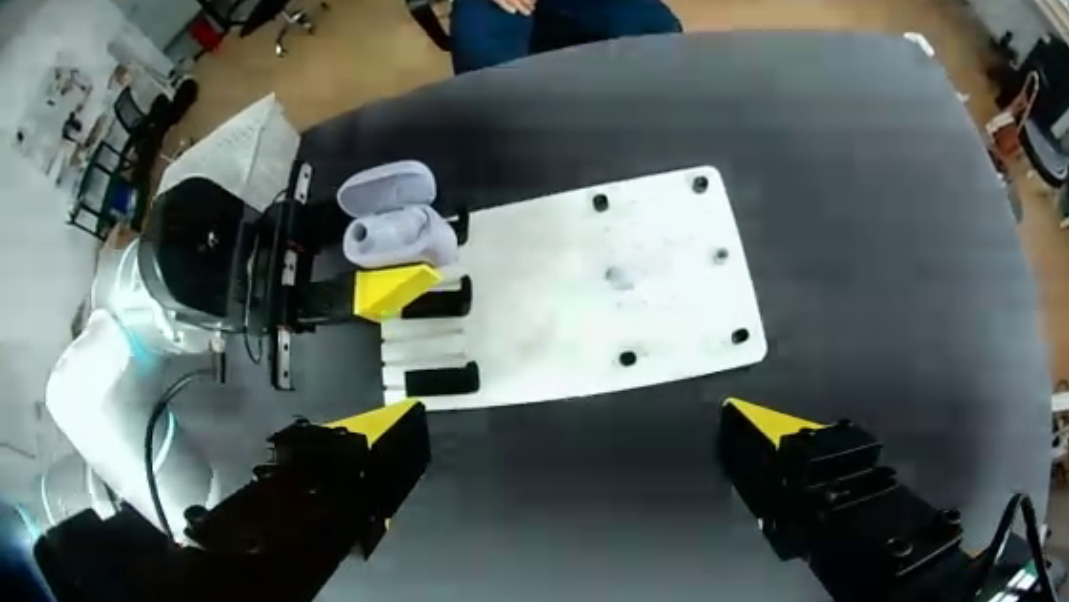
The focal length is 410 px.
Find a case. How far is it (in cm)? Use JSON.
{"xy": [397, 220], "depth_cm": 16.0}
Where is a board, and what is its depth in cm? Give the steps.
Location: (610, 311)
Edges: (464, 316), (745, 262)
Span in the image = sqrt((745 - 464)^2 + (316 - 262)^2) = 286 px
Physical span: about 21.8 cm
Depth = focal length * physical span / span in the image = 410 * 21.8 / 286 = 31.3 cm
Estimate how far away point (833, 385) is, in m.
0.253
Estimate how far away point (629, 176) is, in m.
0.329
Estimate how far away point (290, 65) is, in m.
1.776
